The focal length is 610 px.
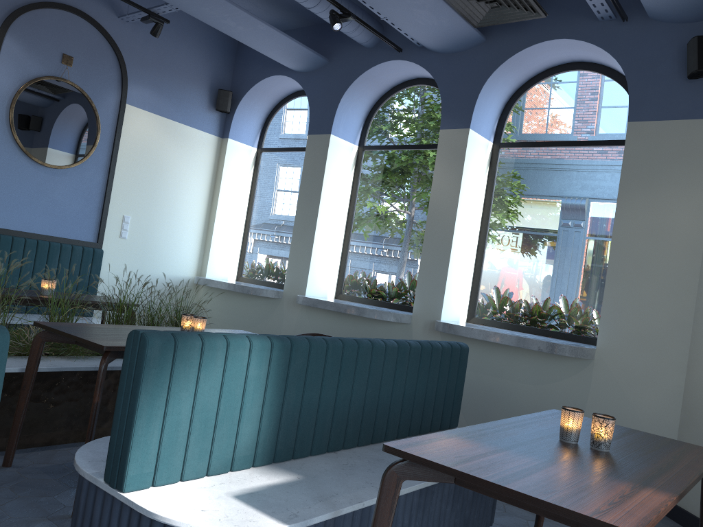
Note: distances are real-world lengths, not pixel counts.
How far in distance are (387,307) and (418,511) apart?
3.70 m

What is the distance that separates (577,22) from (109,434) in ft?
14.9

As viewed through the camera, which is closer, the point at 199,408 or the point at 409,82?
the point at 199,408

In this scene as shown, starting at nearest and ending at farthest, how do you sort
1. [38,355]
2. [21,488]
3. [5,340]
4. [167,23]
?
1. [5,340]
2. [21,488]
3. [38,355]
4. [167,23]

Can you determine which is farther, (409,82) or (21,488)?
(409,82)

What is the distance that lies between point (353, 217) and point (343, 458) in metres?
4.19

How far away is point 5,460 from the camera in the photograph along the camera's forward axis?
3114 mm

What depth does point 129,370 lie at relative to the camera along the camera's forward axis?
1931 mm

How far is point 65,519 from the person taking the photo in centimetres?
263

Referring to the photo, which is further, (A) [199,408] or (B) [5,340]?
(A) [199,408]

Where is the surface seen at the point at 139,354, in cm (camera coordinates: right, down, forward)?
(-66, 29, 191)

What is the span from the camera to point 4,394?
3287 mm

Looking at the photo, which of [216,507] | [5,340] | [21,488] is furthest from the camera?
[21,488]

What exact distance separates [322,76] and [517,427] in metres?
4.96

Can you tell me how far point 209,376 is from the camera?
209 cm

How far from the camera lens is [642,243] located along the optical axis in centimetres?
432

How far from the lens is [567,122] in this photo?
527 cm

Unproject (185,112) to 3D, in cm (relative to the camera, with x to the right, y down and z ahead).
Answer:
(-188, -171, 689)

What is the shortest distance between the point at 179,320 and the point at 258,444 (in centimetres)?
264

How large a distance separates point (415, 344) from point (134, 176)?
446 cm

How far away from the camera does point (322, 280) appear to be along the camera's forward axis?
640cm

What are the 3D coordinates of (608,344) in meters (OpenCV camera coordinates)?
(1.85, 0.58, 4.38)

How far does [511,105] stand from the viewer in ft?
18.3
